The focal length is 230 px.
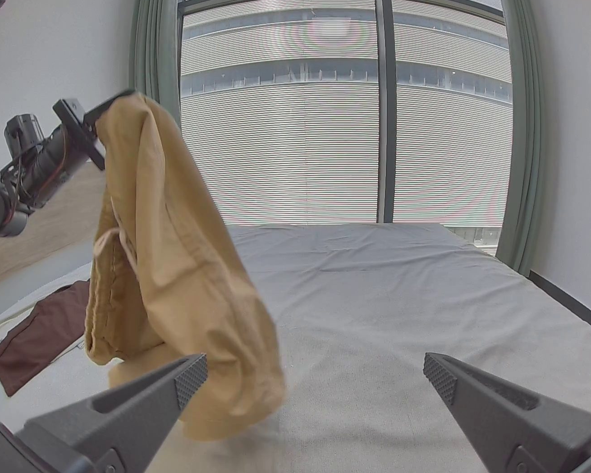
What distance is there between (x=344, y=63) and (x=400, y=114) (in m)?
0.509

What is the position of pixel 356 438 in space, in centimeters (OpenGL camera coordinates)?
(8.2, -29.1, -26.1)

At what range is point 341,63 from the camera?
1303 millimetres

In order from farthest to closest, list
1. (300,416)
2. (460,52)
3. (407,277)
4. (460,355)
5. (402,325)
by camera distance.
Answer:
(460,52) → (407,277) → (402,325) → (460,355) → (300,416)

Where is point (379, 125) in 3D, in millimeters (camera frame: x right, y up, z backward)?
(545, 736, -1394)

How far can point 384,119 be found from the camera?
1.291 meters

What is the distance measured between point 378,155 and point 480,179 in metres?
0.742

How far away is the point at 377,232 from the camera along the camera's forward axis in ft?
4.048

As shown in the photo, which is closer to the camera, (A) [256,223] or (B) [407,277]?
(B) [407,277]

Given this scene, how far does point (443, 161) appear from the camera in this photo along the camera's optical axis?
4.285 feet

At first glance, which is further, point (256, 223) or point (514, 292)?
point (256, 223)

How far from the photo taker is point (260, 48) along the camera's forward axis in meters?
1.304

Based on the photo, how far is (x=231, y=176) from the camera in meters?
1.539

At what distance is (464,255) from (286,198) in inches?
43.86

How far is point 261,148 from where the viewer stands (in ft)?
4.868

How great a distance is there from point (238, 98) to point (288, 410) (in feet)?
5.399

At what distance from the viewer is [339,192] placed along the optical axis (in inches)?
60.80

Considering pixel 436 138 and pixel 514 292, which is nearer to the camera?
pixel 514 292

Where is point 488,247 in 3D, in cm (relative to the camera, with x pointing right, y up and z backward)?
(144.2, -8.2, -140.4)

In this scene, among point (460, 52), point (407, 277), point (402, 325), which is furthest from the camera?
point (460, 52)

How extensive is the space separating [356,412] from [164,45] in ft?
6.475

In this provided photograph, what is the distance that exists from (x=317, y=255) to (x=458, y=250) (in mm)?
651

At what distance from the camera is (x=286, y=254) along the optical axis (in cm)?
98.6
